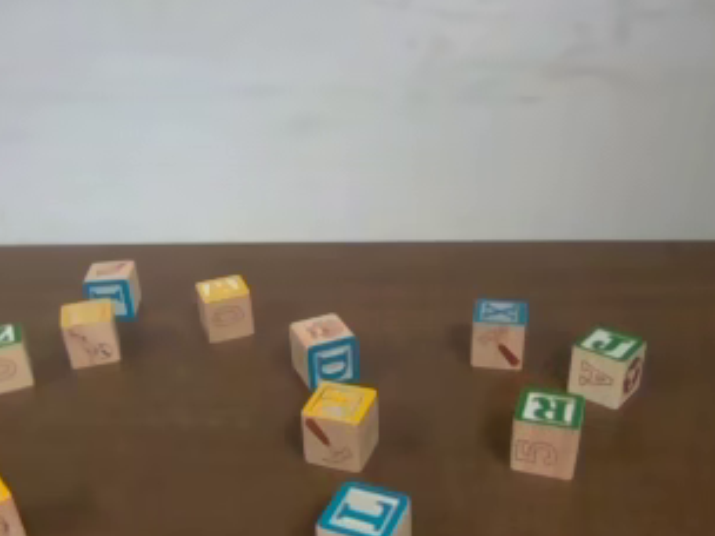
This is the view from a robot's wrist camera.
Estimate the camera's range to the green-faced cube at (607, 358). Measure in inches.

16.7 in.

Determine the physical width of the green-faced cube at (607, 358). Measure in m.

0.040 m.

